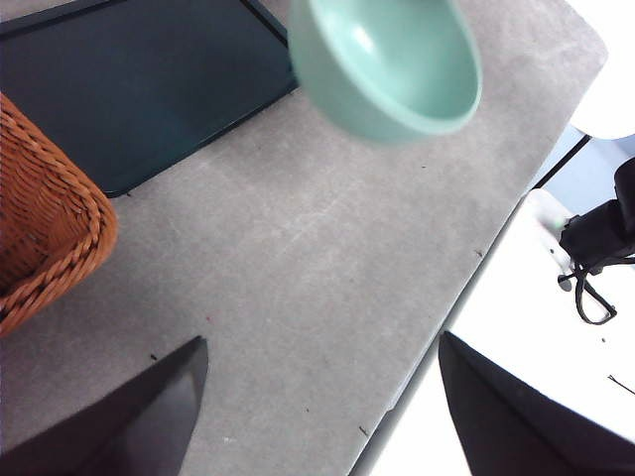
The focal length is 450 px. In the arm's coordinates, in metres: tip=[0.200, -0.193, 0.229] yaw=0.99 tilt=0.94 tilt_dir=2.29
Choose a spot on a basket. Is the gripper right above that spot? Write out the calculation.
Basket: pixel (40, 239)
Spot straight below the gripper: (218, 438)
Error right in the image ≈ -0.129 m
Error up in the image ≈ 0.110 m
Image right, in the arm's axes = (cos(yaw), sin(yaw)) = (cos(0.99), sin(0.99)) = (0.549, 0.836)
Image up, in the arm's axes = (-sin(yaw), cos(yaw)) = (-0.836, 0.549)
Move = error right × image right + error up × image up = -0.129 × (0.549, 0.836) + 0.110 × (-0.836, 0.549) = (-0.163, -0.047) m
Target = tip + move = (0.200, -0.193) + (-0.163, -0.047) = (0.037, -0.240) m
Length of the move = √((-0.163)² + (-0.047)²) = 0.170 m
Lined up (within 0.02 m)? 0.170 ≥ 0.02, so no
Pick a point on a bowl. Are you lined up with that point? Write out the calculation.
Bowl: pixel (387, 64)
Spot straight below the gripper: (218, 438)
Error right in the image ≈ 0.091 m
Error up in the image ≈ 0.270 m
Image right, in the arm's axes = (cos(yaw), sin(yaw)) = (cos(0.99), sin(0.99)) = (0.549, 0.836)
Image up, in the arm's axes = (-sin(yaw), cos(yaw)) = (-0.836, 0.549)
Move = error right × image right + error up × image up = 0.091 × (0.549, 0.836) + 0.270 × (-0.836, 0.549) = (-0.176, 0.224) m
Target = tip + move = (0.200, -0.193) + (-0.176, 0.224) = (0.024, 0.031) m
Length of the move = √((-0.176)² + 0.224²) = 0.285 m
Lined up (within 0.02 m)? 0.285 ≥ 0.02, so no
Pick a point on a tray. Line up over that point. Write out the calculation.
Tray: pixel (130, 89)
Spot straight below the gripper: (218, 438)
Error right in the image ≈ -0.103 m
Error up in the image ≈ 0.255 m
Image right, in the arm's axes = (cos(yaw), sin(yaw)) = (cos(0.99), sin(0.99)) = (0.549, 0.836)
Image up, in the arm's axes = (-sin(yaw), cos(yaw)) = (-0.836, 0.549)
Move = error right × image right + error up × image up = -0.103 × (0.549, 0.836) + 0.255 × (-0.836, 0.549) = (-0.270, 0.054) m
Target = tip + move = (0.200, -0.193) + (-0.270, 0.054) = (-0.070, -0.139) m
Length of the move = √((-0.270)² + 0.054²) = 0.275 m
Already lined up (within 0.02 m)? 0.275 ≥ 0.02, so no
